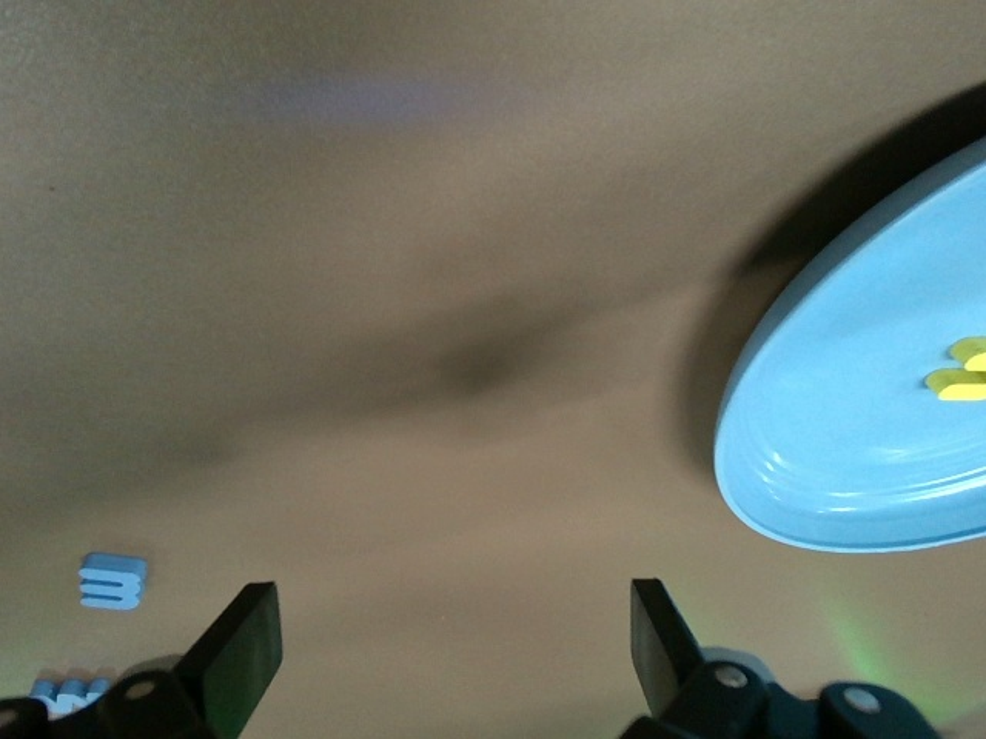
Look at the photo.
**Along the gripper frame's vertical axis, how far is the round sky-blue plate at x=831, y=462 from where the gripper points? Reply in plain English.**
0.014 m up.

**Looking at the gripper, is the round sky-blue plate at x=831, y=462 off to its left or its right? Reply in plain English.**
Right, I think.

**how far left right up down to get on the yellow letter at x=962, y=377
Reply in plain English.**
The move is 0.172 m right and 0.053 m up.

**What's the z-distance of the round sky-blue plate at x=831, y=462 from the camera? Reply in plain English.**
The camera is 0.239 m from the round sky-blue plate at x=831, y=462.

